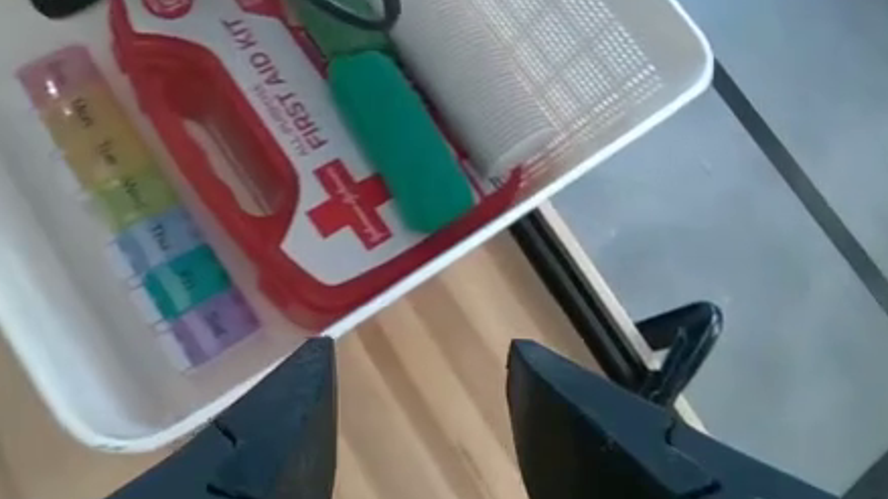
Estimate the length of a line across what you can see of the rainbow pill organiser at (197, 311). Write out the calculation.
Physical size ≈ 23.0 cm
Edges: (37, 60), (221, 351)
Apparent size = √((221 - 37)² + (351 - 60)²) = 344 px
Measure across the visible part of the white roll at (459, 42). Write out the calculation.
Physical size ≈ 5.2 cm
Edges: (412, 73), (487, 24)
Apparent size = √((487 - 412)² + (73 - 24)²) = 90 px
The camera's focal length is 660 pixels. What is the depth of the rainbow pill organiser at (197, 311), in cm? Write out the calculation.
Depth = focal length × physical size / apparent size = 660 × 23.0 / 344 = 44.1 cm
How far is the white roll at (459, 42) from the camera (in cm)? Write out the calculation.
Depth = focal length × physical size / apparent size = 660 × 5.2 / 90 = 38.1 cm
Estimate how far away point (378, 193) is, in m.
0.384
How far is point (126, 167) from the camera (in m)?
0.421
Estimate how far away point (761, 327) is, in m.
1.543
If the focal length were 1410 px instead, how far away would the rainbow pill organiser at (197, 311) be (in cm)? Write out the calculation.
Depth = focal length × physical size / apparent size = 1410 × 23.0 / 344 = 94.3 cm
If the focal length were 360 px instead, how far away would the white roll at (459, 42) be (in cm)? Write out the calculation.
Depth = focal length × physical size / apparent size = 360 × 5.2 / 90 = 20.8 cm
